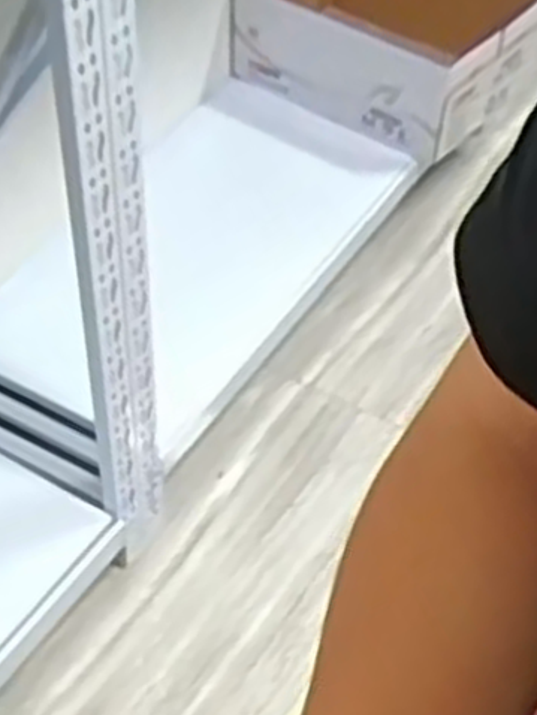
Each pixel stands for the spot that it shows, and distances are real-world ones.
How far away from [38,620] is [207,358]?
1.652 ft

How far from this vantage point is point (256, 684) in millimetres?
1405

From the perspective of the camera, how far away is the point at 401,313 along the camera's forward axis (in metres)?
1.915

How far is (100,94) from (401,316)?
3.096 feet

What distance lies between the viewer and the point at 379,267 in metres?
1.940

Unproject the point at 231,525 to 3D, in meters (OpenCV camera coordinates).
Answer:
(-0.053, 0.240, 1.591)

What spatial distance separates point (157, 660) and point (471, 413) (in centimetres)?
114.1

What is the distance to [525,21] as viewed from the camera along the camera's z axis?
6.466ft

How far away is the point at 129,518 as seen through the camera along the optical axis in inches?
57.43

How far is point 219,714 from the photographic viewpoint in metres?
1.372

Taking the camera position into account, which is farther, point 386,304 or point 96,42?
point 386,304

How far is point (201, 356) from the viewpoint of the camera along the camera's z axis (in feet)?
5.577

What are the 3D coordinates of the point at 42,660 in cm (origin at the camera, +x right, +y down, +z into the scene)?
(-28.9, 38.7, 139.5)

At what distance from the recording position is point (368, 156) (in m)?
1.961

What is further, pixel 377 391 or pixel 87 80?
pixel 377 391

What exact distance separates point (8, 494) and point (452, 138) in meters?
0.993

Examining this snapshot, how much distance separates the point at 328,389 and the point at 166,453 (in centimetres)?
30.6

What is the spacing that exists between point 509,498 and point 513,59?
175.9cm

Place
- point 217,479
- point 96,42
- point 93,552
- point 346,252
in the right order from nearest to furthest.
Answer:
point 96,42, point 93,552, point 217,479, point 346,252

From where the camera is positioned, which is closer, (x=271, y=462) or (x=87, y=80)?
(x=87, y=80)

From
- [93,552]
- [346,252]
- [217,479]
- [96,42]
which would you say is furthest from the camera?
[346,252]

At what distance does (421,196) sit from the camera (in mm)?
2002

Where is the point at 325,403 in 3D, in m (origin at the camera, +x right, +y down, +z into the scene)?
(0.087, 0.072, 1.765)
